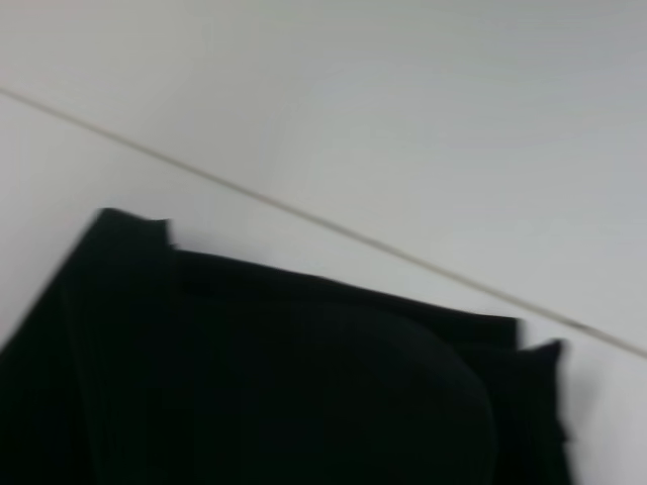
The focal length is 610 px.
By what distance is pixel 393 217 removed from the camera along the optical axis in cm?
35.1

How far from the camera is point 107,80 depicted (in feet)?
1.334

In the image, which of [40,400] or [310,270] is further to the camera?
[310,270]

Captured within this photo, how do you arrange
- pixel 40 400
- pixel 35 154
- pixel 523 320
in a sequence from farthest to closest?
pixel 35 154
pixel 523 320
pixel 40 400

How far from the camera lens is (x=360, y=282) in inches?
12.72

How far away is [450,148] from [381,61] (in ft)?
0.306

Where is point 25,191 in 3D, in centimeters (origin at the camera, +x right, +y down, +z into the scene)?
(-17.0, -3.0, 34.5)

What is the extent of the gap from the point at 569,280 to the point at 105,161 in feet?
0.893

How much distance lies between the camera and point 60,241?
0.326 meters

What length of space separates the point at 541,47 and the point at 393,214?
0.676 ft

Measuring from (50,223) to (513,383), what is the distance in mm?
251

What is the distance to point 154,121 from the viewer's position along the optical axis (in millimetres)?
386

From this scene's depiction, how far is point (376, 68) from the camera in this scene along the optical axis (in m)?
0.432

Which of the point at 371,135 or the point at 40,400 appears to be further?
the point at 371,135

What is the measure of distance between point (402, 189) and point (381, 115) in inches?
2.56

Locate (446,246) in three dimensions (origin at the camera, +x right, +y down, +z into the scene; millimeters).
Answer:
(65, 1, 342)

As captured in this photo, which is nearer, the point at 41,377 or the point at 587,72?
the point at 41,377

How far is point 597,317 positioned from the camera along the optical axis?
32.0cm

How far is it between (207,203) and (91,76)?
0.137 metres

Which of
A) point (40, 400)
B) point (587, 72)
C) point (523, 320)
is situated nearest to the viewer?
point (40, 400)

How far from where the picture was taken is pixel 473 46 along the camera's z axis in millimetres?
454

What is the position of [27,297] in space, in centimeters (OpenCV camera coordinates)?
(-14.9, 2.6, 30.4)

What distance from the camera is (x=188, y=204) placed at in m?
0.348
